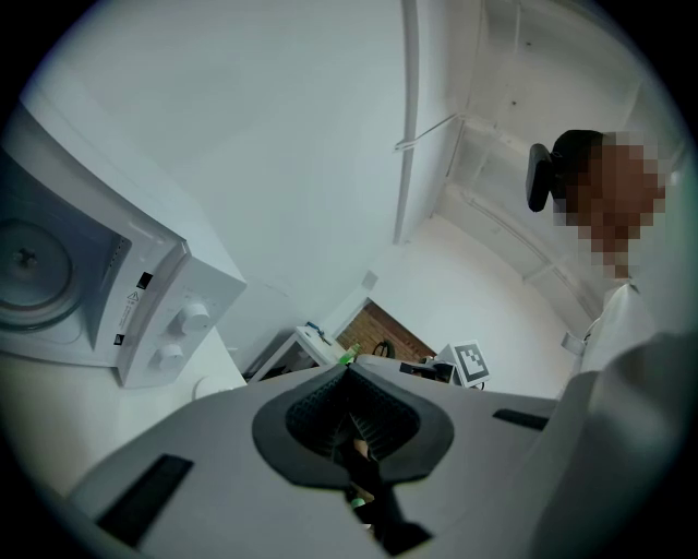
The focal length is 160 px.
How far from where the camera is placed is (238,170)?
15.63 inches

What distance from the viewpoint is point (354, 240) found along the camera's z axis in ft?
4.081

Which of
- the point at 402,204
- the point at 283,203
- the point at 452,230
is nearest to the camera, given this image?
the point at 283,203

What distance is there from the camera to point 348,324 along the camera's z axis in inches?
80.95

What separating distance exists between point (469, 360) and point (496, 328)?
2281 millimetres

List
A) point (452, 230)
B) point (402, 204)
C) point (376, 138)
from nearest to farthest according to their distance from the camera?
1. point (376, 138)
2. point (402, 204)
3. point (452, 230)

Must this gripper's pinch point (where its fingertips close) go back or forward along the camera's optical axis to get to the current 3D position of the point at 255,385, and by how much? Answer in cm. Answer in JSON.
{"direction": "back", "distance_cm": 3.9}

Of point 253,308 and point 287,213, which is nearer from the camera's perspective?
point 287,213

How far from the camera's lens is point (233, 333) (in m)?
0.826

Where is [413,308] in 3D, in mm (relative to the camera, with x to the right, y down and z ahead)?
(795, 288, 1865)

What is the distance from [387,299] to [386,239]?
2.311 ft

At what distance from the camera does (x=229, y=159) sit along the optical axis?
0.356m

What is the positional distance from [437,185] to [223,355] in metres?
2.382

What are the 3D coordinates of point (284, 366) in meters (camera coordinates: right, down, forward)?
(-0.745, 0.980, 1.787)

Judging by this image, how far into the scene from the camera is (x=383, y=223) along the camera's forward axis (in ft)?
4.668

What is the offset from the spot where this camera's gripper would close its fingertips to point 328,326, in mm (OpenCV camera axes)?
(-214, 443, 1761)

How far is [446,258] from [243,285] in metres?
2.341

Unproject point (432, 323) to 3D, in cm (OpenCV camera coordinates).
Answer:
(100.1, 46.2, 177.9)

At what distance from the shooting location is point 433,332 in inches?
68.80

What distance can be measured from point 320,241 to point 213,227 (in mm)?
579

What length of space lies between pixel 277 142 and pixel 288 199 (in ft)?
0.730

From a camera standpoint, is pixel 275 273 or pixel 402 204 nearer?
pixel 275 273

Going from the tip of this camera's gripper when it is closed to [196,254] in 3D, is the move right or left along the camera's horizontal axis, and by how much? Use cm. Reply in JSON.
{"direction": "left", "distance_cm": 16.0}

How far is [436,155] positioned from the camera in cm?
117.8

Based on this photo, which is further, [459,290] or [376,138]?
[459,290]

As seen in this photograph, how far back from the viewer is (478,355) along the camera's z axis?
0.199 meters

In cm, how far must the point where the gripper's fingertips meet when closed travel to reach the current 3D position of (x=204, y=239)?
24.2
